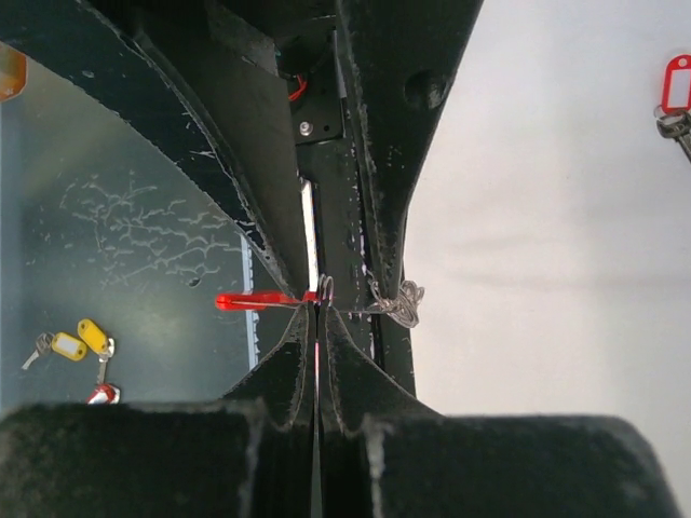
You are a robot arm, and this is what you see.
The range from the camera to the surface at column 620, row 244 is sixteen inches.
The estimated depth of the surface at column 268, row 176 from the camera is five inches.
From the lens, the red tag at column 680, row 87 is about sixteen inches away.
